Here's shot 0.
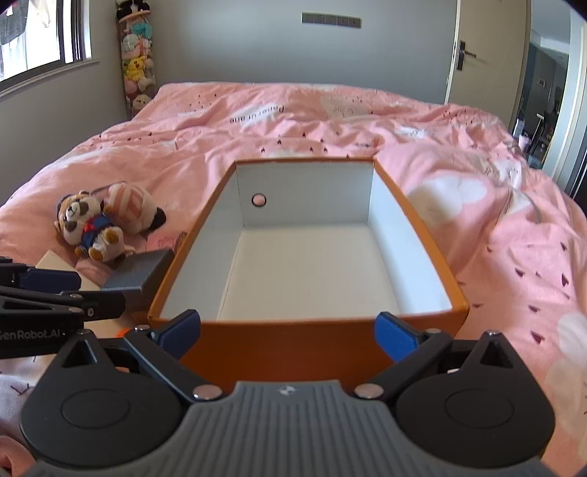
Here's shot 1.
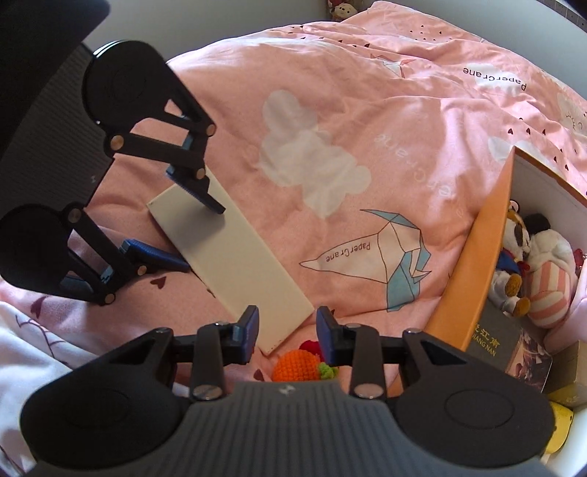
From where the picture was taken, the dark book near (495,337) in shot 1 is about 16 centimetres away.
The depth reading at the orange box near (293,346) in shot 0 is 15 centimetres.
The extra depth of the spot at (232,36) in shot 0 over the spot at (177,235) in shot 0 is 116 centimetres.
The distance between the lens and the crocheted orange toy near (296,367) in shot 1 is 18 centimetres.
